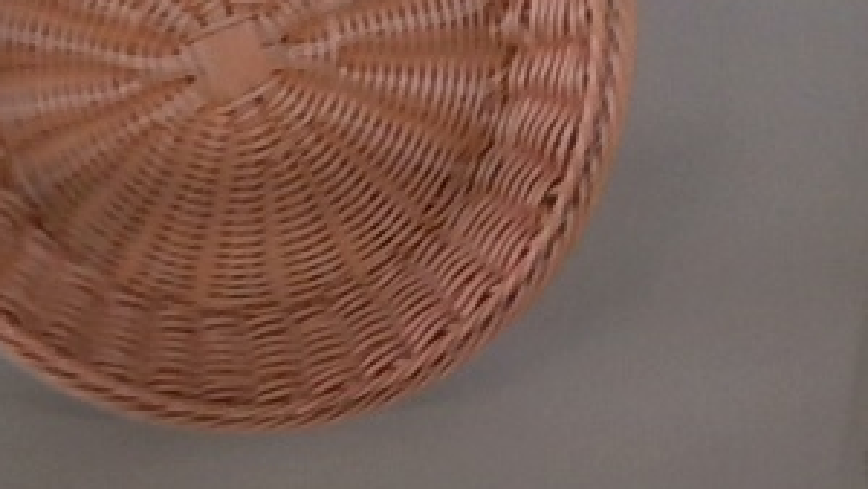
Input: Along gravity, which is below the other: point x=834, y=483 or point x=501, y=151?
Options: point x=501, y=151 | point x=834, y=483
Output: point x=834, y=483
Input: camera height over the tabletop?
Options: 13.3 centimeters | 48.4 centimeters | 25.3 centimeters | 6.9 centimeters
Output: 48.4 centimeters
